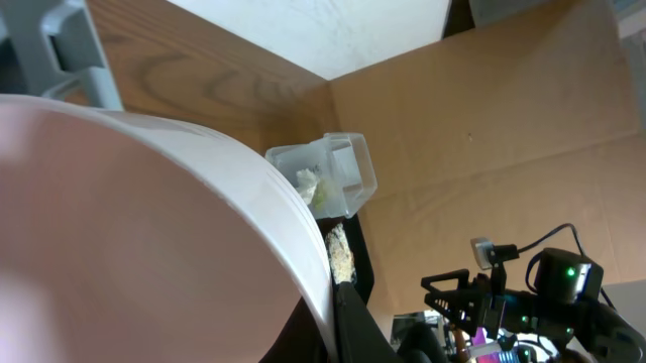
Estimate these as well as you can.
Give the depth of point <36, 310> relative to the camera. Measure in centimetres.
about 11.1 centimetres

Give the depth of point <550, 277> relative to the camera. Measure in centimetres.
about 45.3 centimetres

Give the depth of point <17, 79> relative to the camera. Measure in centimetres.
about 16.3 centimetres

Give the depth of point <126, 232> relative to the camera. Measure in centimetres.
about 12.1 centimetres

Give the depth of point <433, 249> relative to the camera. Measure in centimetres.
about 105.6 centimetres

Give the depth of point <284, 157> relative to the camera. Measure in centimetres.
about 53.0 centimetres

